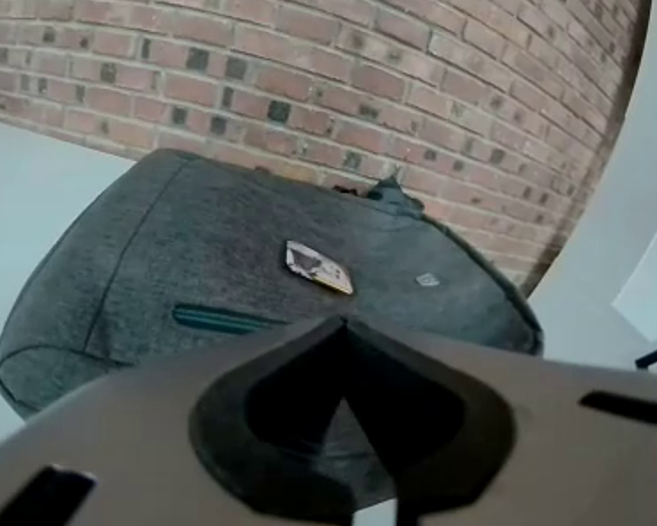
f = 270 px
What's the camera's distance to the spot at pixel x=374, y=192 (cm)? 52.2 cm.
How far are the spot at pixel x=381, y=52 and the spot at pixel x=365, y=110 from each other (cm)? 12.3 cm.
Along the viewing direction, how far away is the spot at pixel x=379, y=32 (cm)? 37.4 cm.
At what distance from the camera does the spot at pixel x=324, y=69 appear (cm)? 41.4 cm.
